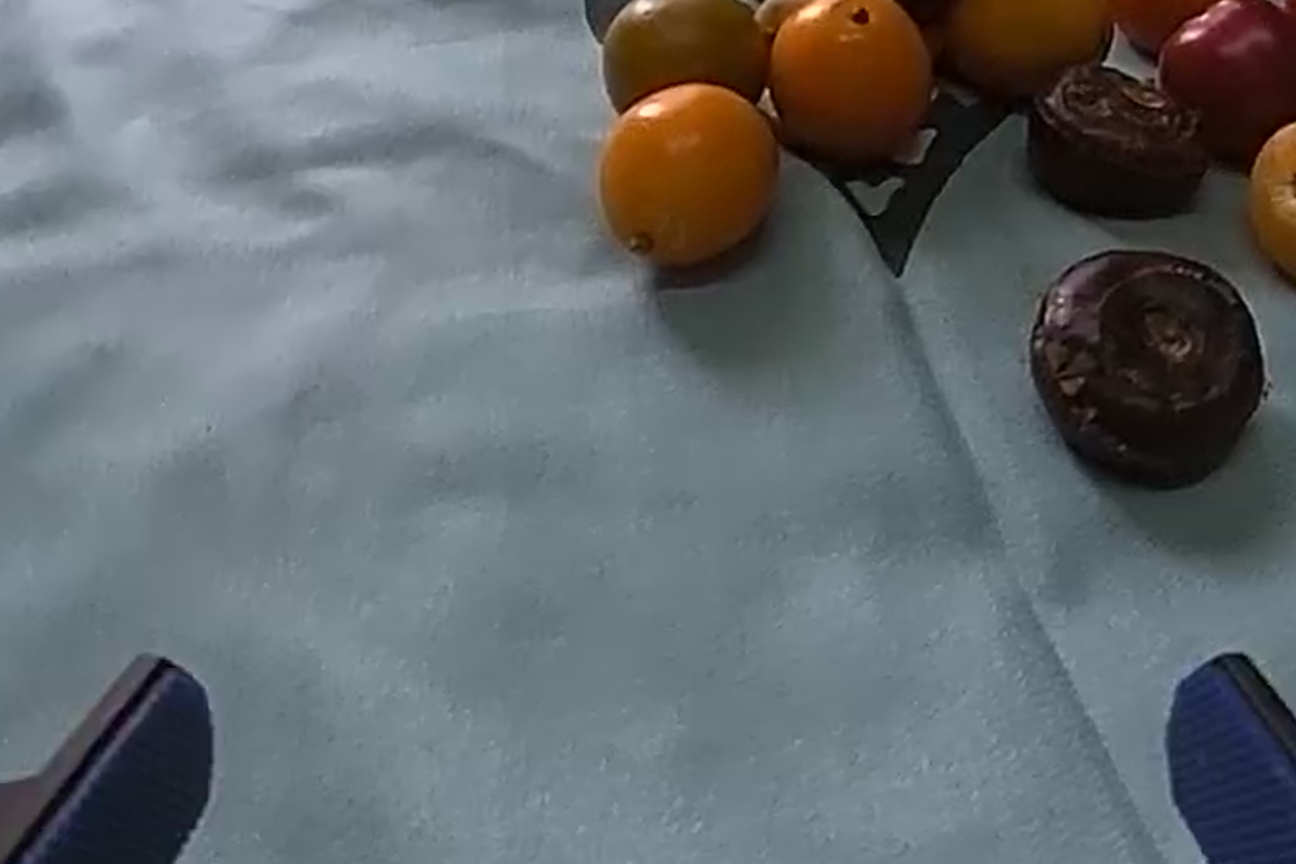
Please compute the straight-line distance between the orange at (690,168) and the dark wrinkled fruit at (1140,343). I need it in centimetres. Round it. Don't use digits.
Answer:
Nine centimetres
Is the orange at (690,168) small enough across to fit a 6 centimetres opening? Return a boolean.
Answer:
True
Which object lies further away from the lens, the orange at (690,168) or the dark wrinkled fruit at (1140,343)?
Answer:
The orange
